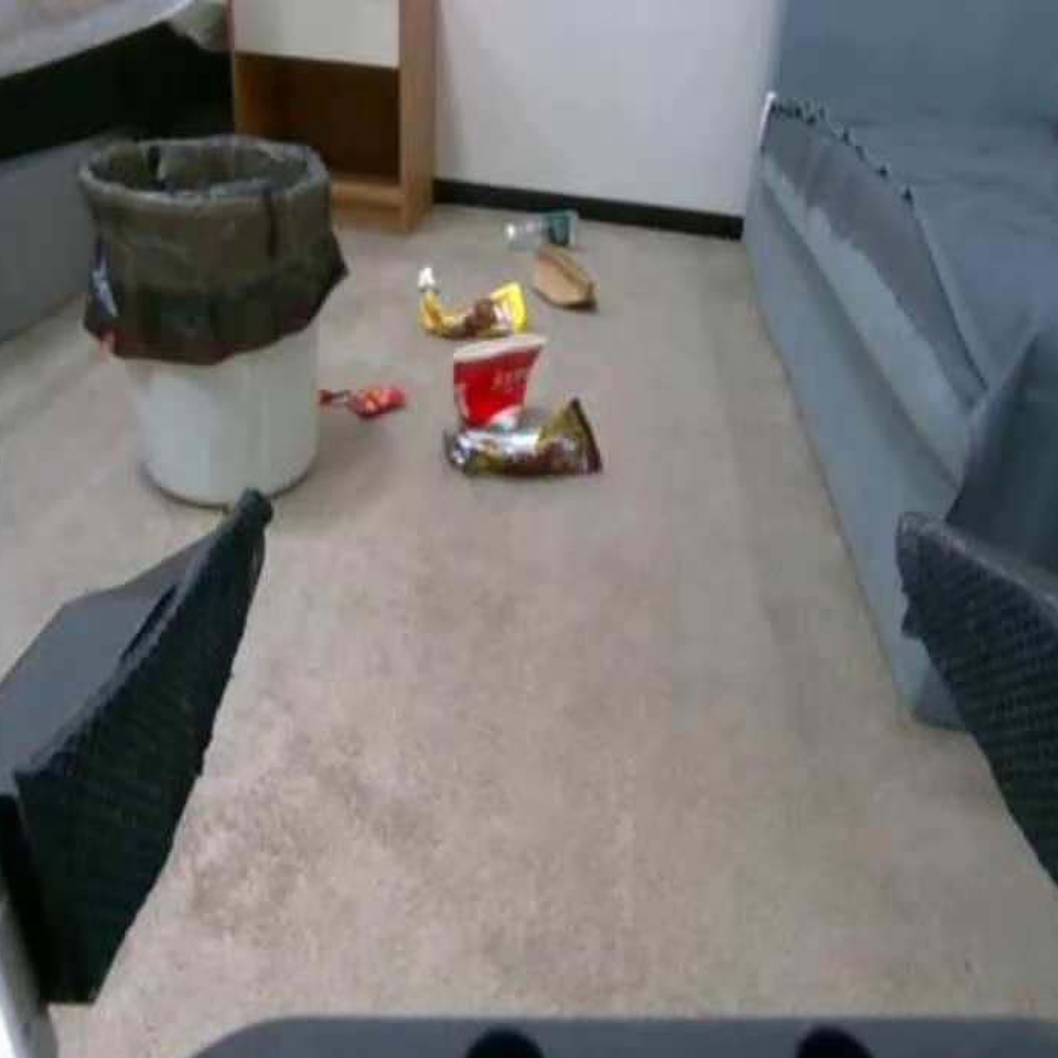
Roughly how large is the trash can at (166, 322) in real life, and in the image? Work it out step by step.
Real size ≈ 24.5 cm
Edge pixels: (86, 326), (314, 317)
Apparent size = √((314 − 86)² + (326 − 317)²) = 228 px
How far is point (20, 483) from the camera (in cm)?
84.8
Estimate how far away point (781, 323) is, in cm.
130.4
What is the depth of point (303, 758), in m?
0.58
